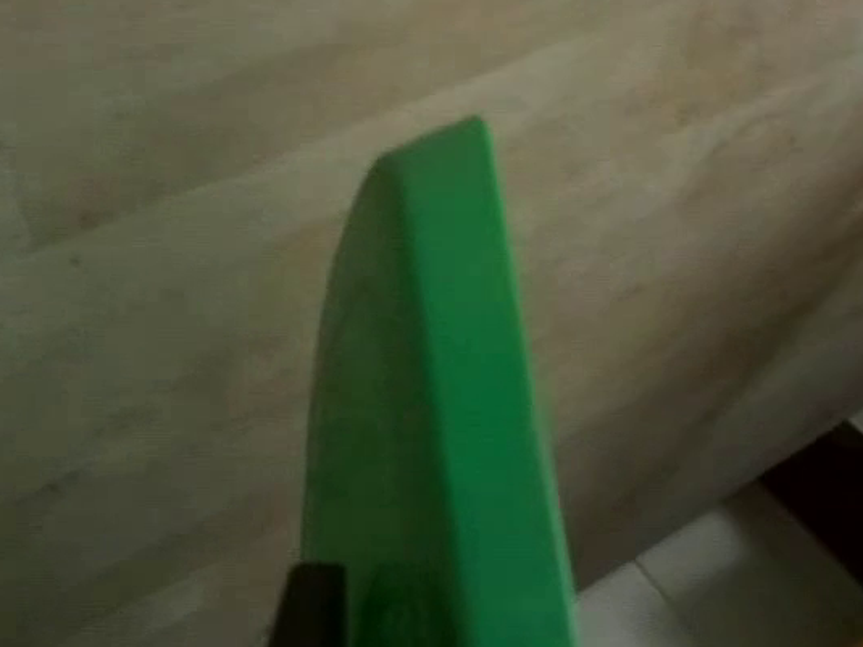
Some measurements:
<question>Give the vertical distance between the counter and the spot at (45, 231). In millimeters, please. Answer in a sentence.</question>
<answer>It's 0 millimetres up.</answer>
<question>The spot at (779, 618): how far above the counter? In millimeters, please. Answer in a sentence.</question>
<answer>It's 57 millimetres up.</answer>
